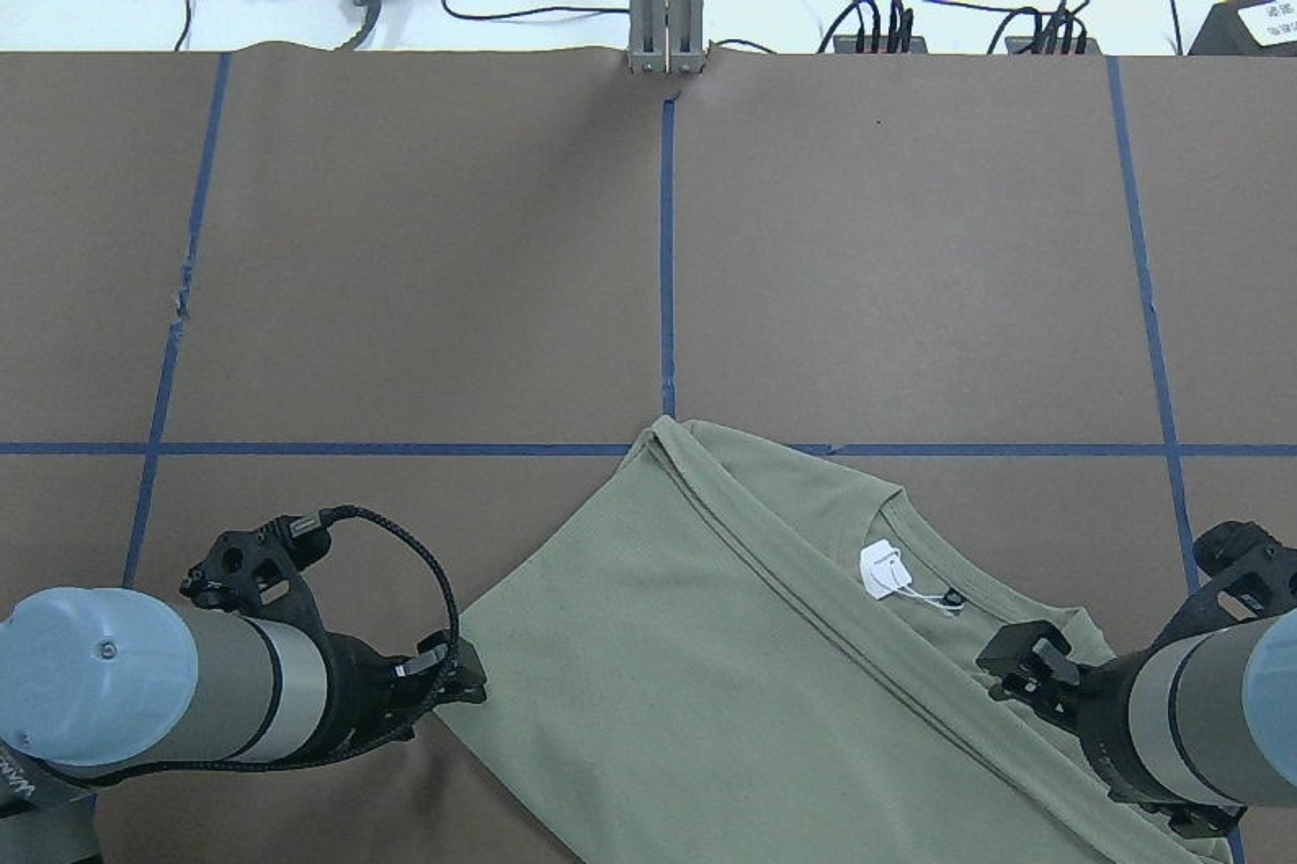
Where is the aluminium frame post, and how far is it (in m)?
(665, 36), 0.991 m
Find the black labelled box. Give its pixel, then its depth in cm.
(1266, 28), 110.0 cm
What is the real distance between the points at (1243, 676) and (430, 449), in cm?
64.6
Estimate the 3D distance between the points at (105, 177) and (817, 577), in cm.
70.4
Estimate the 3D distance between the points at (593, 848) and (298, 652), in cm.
27.3
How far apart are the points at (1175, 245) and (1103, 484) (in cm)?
24.4
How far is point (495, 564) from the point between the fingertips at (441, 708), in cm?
12.6
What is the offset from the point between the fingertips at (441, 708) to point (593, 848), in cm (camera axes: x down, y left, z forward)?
9.5, -10.7, -1.3
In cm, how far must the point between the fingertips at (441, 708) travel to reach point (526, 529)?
15.9
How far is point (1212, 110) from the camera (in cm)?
102.5
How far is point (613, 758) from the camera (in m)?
0.796
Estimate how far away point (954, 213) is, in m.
0.981
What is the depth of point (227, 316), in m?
0.936
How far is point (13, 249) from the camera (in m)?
0.958
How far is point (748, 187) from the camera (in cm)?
98.6
